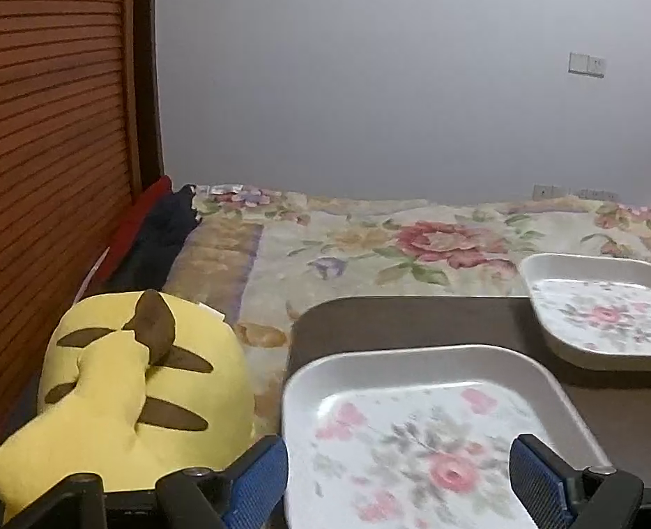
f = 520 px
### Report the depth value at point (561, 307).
38 centimetres.

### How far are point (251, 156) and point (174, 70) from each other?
49 centimetres.

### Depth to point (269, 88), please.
199 centimetres.

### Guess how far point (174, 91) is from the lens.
200 centimetres.

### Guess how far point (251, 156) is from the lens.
211 centimetres.

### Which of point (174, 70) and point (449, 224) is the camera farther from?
Point (174, 70).

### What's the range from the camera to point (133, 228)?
102 centimetres.

